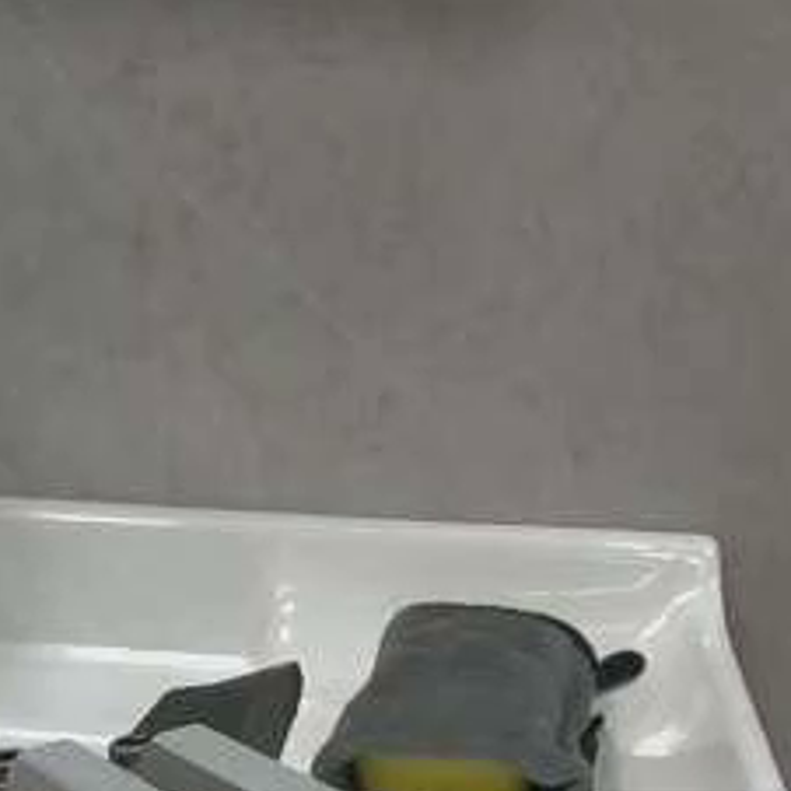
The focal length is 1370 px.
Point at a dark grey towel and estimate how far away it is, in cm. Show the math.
Pixel: (495, 684)
Opposite edges: (362, 690), (592, 715)
Apparent span = sqrt((592 - 362)^2 + (715 - 690)^2) = 231 px
Physical span ≈ 9.4 cm
Distance = focal length * physical span / apparent span = 1370 * 9.4 / 231 = 55.7 cm
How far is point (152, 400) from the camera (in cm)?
68.9
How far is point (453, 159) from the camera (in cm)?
67.2
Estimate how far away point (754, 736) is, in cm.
52.0
